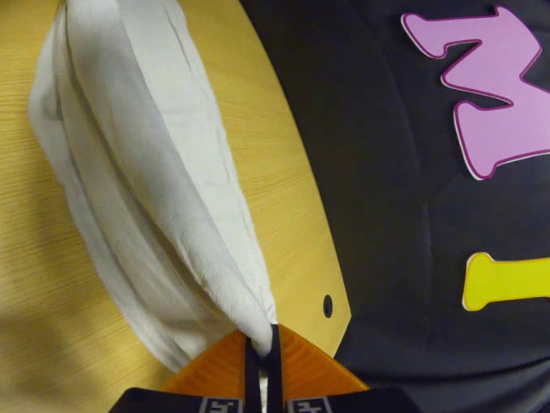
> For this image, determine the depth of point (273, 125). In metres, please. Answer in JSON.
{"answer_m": 0.505}
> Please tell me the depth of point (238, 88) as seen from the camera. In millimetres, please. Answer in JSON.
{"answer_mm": 423}
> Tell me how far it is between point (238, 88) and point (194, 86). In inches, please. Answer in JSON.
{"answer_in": 5.1}
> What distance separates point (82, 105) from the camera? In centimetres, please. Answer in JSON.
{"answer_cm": 13.7}
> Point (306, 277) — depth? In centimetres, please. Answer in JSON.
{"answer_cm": 47.0}
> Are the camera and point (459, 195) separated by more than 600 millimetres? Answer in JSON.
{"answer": false}
